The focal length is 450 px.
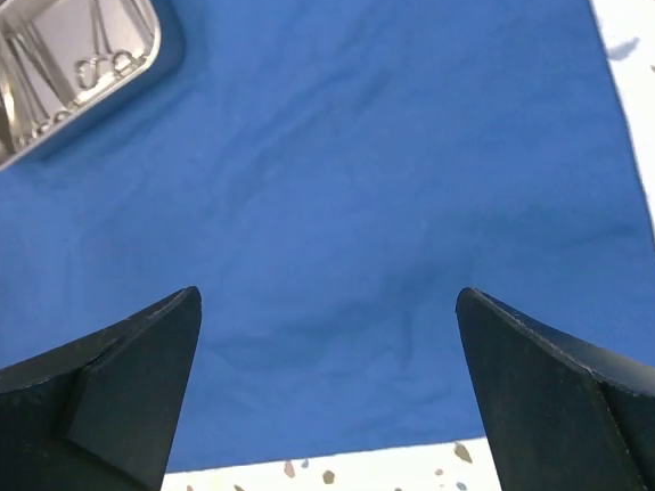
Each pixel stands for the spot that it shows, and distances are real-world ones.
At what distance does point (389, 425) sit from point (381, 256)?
147 millimetres

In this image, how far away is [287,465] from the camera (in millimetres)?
423

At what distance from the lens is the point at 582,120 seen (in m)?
0.291

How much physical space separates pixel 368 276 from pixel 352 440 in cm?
15.2

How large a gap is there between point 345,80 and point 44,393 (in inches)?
12.13

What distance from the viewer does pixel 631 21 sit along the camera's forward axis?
0.273m

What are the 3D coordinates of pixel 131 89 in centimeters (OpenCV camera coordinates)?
(-16.2, -12.9, 37.0)

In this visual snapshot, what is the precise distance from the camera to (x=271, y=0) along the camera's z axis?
13.46 inches

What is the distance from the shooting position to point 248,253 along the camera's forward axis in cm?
38.9

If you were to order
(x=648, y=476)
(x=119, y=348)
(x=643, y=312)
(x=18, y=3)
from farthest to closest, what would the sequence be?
(x=18, y=3) → (x=643, y=312) → (x=119, y=348) → (x=648, y=476)

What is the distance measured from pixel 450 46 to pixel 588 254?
0.566ft

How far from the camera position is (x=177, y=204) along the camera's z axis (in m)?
0.404

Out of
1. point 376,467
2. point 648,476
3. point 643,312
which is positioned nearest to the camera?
point 648,476

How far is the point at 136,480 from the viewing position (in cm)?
10.1

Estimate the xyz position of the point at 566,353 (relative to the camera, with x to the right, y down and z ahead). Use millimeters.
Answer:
(48, 21, 88)

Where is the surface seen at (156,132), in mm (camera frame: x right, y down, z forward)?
(-151, -100, 396)

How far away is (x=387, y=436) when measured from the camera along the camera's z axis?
1.249 ft

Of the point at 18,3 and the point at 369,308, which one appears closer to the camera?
the point at 369,308

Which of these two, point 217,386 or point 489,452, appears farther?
point 217,386

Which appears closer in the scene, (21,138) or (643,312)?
(643,312)

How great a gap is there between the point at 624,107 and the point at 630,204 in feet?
0.206

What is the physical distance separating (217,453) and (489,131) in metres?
0.390

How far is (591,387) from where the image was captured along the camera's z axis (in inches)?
2.84
